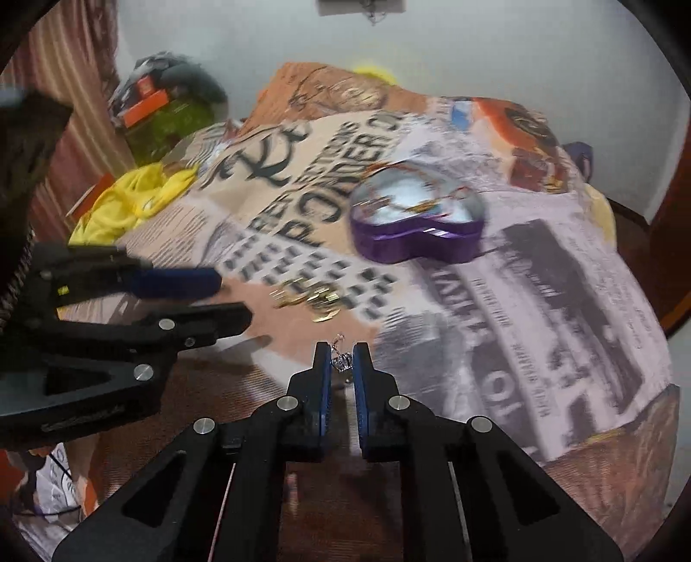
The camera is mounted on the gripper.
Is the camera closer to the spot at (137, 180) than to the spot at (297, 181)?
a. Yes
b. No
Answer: b.
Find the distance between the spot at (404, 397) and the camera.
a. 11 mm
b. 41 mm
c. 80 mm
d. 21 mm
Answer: c.
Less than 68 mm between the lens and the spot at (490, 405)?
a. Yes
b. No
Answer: b.
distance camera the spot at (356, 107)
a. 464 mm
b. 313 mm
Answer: a.
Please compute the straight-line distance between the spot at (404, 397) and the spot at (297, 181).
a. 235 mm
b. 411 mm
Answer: a.
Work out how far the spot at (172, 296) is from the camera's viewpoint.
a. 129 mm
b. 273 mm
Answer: a.
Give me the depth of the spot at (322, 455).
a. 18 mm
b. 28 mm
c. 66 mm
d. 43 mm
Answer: c.
